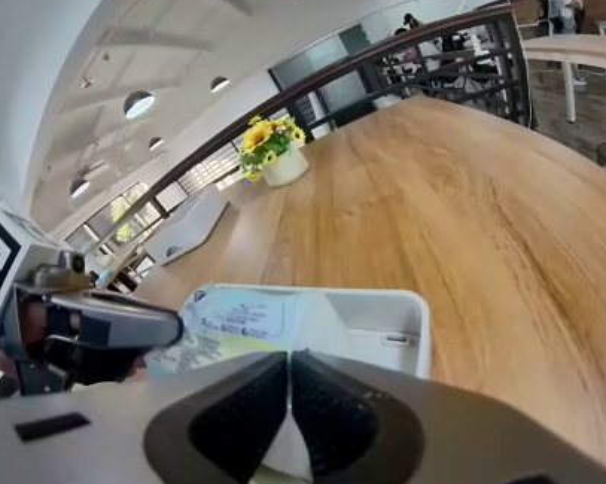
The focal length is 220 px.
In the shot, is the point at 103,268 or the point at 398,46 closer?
the point at 398,46

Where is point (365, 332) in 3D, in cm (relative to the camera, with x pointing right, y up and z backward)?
(4.8, -6.9, -16.1)

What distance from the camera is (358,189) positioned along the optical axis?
370mm

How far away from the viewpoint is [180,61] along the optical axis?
13.339 ft

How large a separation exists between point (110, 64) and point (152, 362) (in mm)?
5345

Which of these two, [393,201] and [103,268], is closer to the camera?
[393,201]

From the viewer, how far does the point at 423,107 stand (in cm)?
54.4

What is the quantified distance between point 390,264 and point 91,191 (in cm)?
662.9

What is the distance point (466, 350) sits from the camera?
13.1 centimetres

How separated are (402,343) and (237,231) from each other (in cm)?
42.9

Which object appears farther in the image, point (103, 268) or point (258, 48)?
point (258, 48)

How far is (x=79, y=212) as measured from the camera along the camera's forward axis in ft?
13.457

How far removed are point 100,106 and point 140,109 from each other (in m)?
2.322

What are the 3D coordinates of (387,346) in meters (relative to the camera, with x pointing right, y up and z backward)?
(0.060, -0.073, -0.146)

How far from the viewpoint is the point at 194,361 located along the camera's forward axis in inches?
5.58

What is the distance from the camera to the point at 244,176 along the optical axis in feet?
1.818

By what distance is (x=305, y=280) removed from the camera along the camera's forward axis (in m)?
0.267

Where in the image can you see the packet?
(234, 309)
